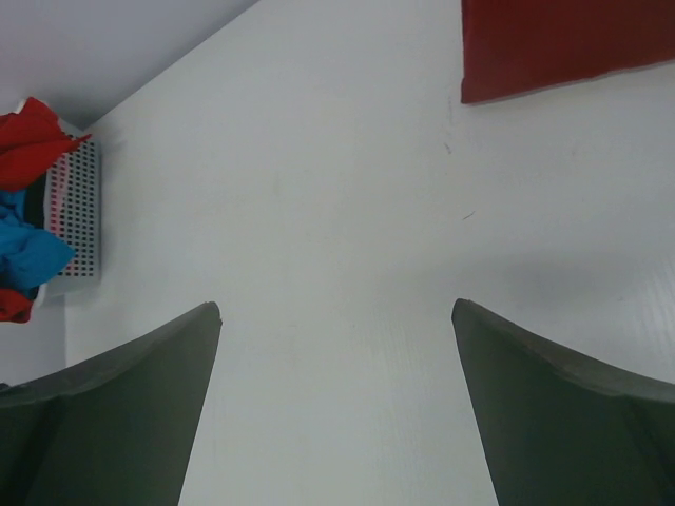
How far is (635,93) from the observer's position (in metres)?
0.332

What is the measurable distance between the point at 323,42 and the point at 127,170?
436mm

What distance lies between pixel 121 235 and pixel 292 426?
0.473 metres

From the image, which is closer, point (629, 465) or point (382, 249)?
point (629, 465)

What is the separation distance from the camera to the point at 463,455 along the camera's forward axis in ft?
1.241

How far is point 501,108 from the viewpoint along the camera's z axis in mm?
390

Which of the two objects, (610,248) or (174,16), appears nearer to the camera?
(610,248)

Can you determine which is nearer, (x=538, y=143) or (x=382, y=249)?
(x=538, y=143)

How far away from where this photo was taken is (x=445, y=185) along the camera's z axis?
1.361ft

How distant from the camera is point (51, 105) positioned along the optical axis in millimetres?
725

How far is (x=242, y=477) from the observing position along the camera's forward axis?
52.5 cm

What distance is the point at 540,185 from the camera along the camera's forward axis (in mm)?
366

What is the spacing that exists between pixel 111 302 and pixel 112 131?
32.2 cm

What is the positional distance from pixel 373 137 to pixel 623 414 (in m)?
0.437

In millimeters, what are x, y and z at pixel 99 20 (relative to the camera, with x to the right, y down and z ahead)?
(-340, -336, 554)

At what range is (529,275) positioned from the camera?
1.191ft

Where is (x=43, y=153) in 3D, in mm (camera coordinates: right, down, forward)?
(-458, -167, 608)

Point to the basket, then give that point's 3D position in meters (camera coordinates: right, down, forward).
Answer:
(76, 216), at (-0.468, -0.081, 0.702)
